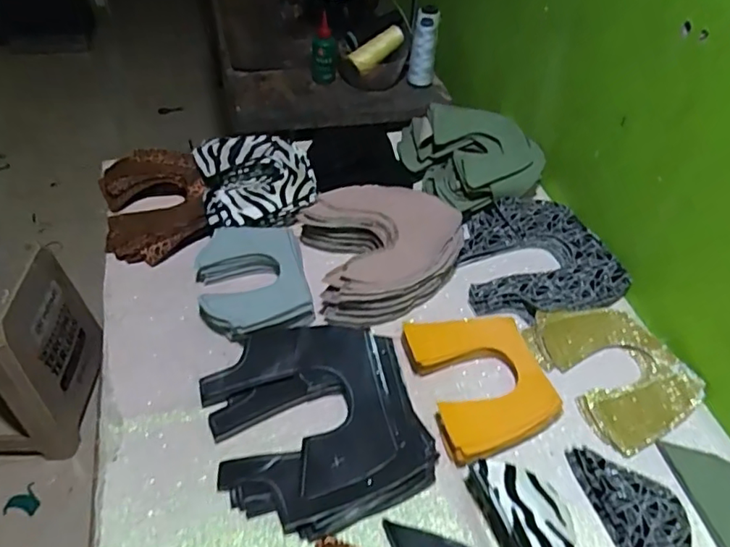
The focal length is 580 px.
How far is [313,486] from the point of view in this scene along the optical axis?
503 millimetres

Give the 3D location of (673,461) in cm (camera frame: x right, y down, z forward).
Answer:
(29.4, 18.0, 55.1)

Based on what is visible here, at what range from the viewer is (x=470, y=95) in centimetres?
99.1

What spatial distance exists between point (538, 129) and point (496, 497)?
55.1 centimetres

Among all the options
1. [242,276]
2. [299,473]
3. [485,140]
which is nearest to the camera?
[299,473]

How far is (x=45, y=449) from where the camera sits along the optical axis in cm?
123.6

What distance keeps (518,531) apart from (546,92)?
0.598 metres

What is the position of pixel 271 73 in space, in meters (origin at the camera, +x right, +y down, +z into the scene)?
(-0.163, -0.351, 1.013)

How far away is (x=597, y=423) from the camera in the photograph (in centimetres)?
57.5

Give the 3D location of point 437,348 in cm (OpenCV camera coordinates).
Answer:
(7.6, 7.9, 60.7)

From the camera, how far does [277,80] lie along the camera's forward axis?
1010 millimetres

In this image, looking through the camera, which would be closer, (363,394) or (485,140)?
(363,394)

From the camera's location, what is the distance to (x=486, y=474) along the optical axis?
48.6 centimetres

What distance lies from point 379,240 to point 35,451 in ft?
3.296

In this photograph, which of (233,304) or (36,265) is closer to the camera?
(233,304)

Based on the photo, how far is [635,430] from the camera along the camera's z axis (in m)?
0.573

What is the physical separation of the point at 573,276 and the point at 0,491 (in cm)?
121.1

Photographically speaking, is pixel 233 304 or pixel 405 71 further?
pixel 405 71

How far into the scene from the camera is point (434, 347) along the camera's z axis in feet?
1.989

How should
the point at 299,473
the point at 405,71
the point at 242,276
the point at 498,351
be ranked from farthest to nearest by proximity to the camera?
the point at 405,71
the point at 242,276
the point at 498,351
the point at 299,473

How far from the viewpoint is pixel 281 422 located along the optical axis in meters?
0.565

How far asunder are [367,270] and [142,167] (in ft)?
1.172

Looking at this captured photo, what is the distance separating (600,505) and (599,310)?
0.224 m
